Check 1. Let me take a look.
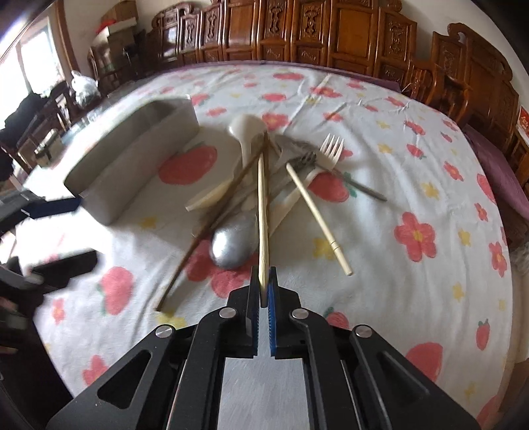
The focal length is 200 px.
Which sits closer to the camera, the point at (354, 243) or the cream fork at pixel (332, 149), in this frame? The point at (354, 243)
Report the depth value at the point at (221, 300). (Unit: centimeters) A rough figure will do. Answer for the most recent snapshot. About 14cm
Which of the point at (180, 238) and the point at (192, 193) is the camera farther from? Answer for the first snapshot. The point at (192, 193)
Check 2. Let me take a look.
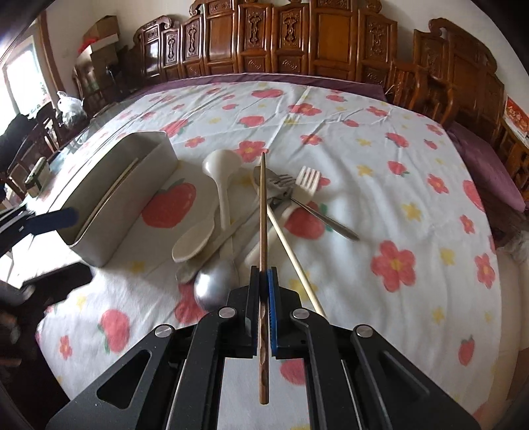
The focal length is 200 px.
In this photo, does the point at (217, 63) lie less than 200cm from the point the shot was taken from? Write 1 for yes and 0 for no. 1
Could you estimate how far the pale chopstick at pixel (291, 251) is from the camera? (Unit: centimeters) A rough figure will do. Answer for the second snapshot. About 18cm
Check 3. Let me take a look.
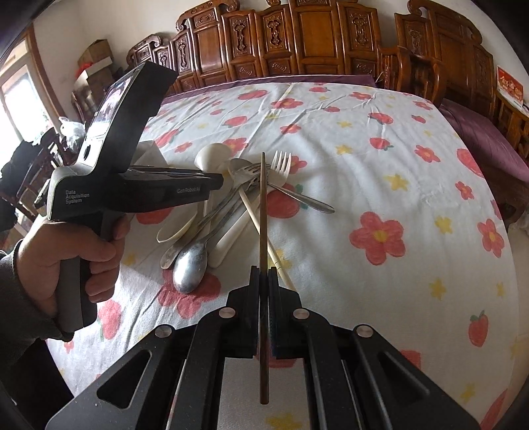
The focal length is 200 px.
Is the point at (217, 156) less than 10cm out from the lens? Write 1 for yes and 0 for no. 0
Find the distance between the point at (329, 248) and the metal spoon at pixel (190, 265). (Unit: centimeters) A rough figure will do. About 12cm
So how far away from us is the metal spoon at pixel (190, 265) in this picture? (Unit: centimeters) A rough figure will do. About 17cm
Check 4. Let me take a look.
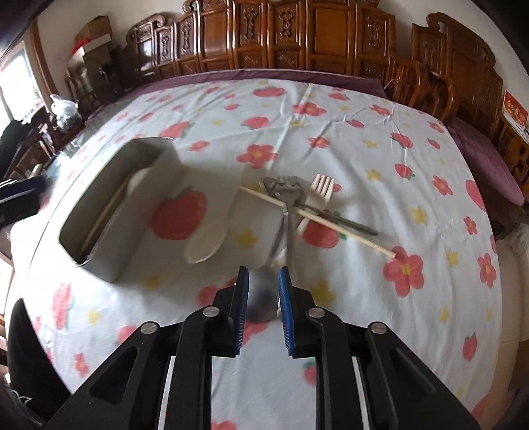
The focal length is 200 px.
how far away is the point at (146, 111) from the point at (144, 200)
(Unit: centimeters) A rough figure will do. About 45cm
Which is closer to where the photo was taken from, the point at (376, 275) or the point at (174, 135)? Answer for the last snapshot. The point at (376, 275)
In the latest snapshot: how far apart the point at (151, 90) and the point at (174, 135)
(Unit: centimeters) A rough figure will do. About 116cm
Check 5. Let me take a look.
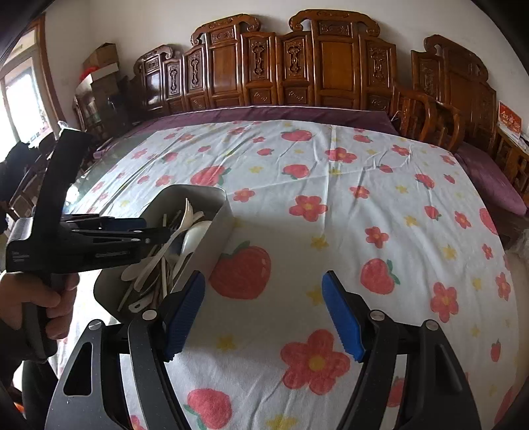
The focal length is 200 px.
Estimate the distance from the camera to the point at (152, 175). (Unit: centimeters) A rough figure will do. About 44cm
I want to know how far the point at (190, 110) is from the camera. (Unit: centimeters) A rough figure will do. About 128cm
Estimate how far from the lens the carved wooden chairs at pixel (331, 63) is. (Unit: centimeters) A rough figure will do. About 83cm
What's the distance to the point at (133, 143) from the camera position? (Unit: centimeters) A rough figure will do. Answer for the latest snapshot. About 68cm
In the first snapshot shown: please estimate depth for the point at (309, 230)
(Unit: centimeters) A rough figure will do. About 17cm
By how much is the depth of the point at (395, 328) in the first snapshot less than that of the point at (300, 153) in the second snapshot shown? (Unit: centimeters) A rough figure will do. 16cm
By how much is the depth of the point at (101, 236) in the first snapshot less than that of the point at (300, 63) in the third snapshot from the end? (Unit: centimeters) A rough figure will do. 69cm
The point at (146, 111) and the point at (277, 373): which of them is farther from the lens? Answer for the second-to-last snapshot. The point at (146, 111)
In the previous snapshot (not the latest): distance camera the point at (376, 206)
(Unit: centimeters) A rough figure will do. About 22cm
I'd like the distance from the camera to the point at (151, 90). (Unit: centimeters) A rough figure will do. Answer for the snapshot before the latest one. About 102cm
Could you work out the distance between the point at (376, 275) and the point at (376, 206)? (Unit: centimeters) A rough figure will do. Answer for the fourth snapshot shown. About 9cm
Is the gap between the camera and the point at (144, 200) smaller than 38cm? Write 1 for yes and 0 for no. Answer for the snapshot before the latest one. 1
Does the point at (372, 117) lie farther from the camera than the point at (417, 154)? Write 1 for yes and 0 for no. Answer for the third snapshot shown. 1
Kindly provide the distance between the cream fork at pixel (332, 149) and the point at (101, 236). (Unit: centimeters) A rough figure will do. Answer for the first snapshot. About 29cm
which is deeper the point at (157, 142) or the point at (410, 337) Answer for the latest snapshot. The point at (157, 142)
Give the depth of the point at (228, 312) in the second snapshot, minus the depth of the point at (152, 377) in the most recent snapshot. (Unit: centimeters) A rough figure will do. 4cm
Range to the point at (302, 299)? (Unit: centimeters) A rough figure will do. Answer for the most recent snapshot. About 21cm
